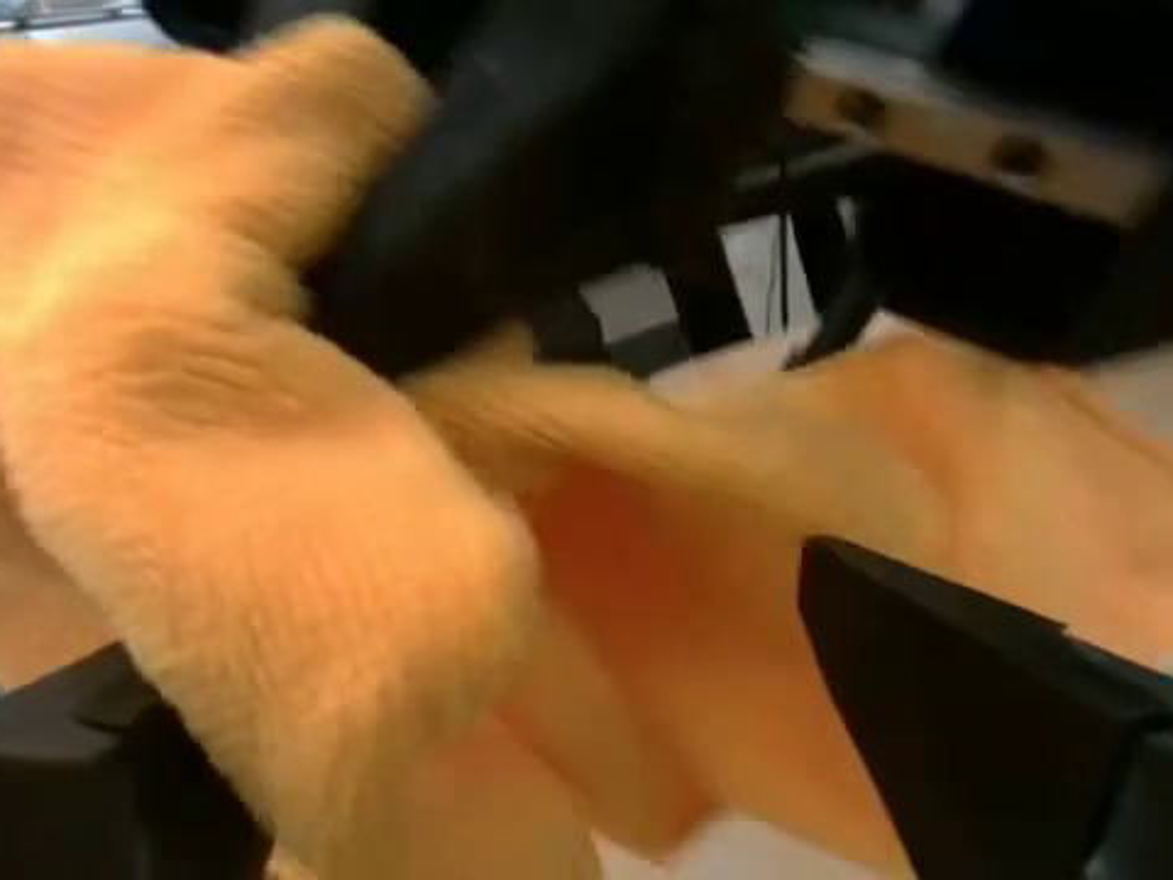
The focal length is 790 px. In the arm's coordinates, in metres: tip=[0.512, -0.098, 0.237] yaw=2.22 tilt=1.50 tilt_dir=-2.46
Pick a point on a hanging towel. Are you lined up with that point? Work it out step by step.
Hanging towel: at (201, 490)
Where the gripper would land, going straight down: (573, 586)
Gap right in the image ~ -0.024 m
Gap up in the image ~ -0.027 m (measured parallel to the ground, though from here the point appears above the landing spot)
Image right, in the arm's axes = (cos(yaw), sin(yaw)) = (cos(2.22), sin(2.22)) = (-0.605, 0.797)
Image up, in the arm's axes = (-sin(yaw), cos(yaw)) = (-0.797, -0.605)
Move = gap right * image right + gap up * image up = -0.024 * (-0.605, 0.797) + (-0.027) * (-0.797, -0.605) = (0.036, -0.003) m
Goal = tip + move = (0.512, -0.098) + (0.036, -0.003) = (0.548, -0.101) m
Distance to move = sqrt(0.036**2 + (-0.003)**2) = 0.036 m
Lined up (within 0.02 m)? 0.036 >= 0.02, so no
